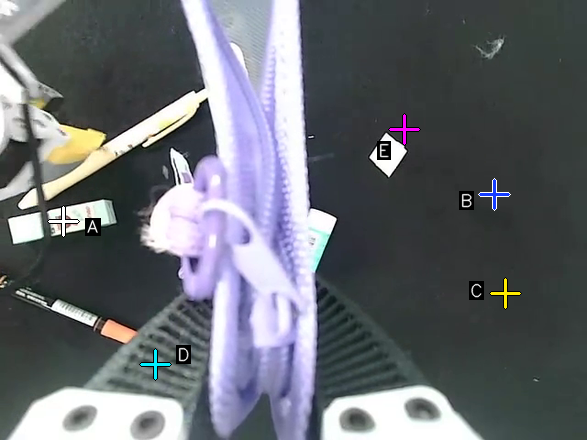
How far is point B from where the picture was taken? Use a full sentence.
The image puts point B at a depth of 32.1 centimetres.
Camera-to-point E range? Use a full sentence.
The distance between the lens and point E is 31.3 centimetres.
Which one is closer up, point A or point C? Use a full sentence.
Of point A and point C, the camera is closer to point A.
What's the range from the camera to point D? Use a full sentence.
The z-distance from the camera to point D is 8.9 centimetres.
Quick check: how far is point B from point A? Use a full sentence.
Point B and point A are 31.0 centimetres apart.
